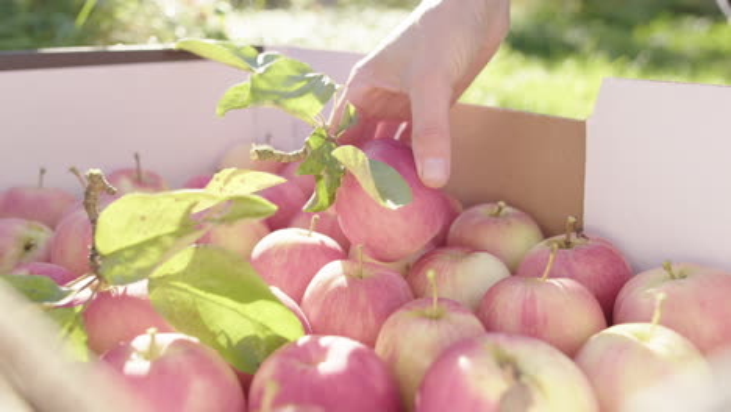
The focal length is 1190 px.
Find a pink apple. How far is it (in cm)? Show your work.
Location: (385, 220)
Endpoints: (381, 139), (397, 259)
Span in the image = sqrt((397 - 381)^2 + (259 - 139)^2) = 121 px
Physical span ≈ 7.1 cm
Distance from the camera = focal length * physical span / span in the image = 1190 * 7.1 / 121 = 69.8 cm
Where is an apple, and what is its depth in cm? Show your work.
Location: (542, 309)
Endpoints: (481, 300), (605, 320)
Span in the image = sqrt((605 - 481)^2 + (320 - 300)^2) = 126 px
Physical span ≈ 6.6 cm
Distance from the camera = focal length * physical span / span in the image = 1190 * 6.6 / 126 = 62.3 cm
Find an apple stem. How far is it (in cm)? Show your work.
Location: (92, 209)
Endpoints: (94, 273), (96, 169)
Span in the image = sqrt((96 - 94)^2 + (273 - 169)^2) = 104 px
Physical span ≈ 5.3 cm
Distance from the camera = focal length * physical span / span in the image = 1190 * 5.3 / 104 = 60.6 cm
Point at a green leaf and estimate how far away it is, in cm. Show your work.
Location: (222, 305)
Endpoints: (161, 266), (283, 344)
Span in the image = sqrt((283 - 161)^2 + (344 - 266)^2) = 145 px
Physical span ≈ 7.0 cm
Distance from the camera = focal length * physical span / span in the image = 1190 * 7.0 / 145 = 57.4 cm
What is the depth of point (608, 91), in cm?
76.4
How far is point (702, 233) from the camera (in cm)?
71.1
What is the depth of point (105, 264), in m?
0.560
